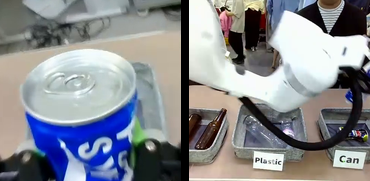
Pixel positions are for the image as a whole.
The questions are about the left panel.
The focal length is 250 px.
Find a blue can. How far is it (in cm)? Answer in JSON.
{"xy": [81, 123], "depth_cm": 9.4}
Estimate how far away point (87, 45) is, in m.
0.569
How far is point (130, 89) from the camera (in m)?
0.104
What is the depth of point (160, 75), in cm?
47.8
